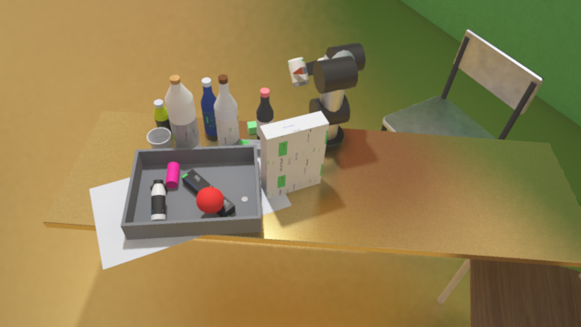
Question: checking depth order, the jar at (297,78) or the cylinder at (172,175) nearer the camera?
Answer: The cylinder.

Question: Kindly provide the distance between the bottle at (182,115) and the cylinder at (172,175). In m, please.
Answer: Around 0.20m.

Question: Give the depth of the bottle at (182,115) relative to the camera. In m, please.
Answer: Around 1.33m.

Question: camera distance: pixel (399,111) less than pixel (292,65)?
Answer: No.

Question: what depth is pixel (181,205) at
In m, please.
Answer: Around 1.34m.

Question: Distance between pixel (129,172) and pixel (549,291) please
In m, please.
Answer: Around 1.54m.

Question: I want to know how far pixel (129,172) is from the camera. In m, please.
Answer: Around 1.42m.

Question: Depth check: is pixel (270,141) in front of pixel (216,170) from the camera's point of view?
Answer: Yes.

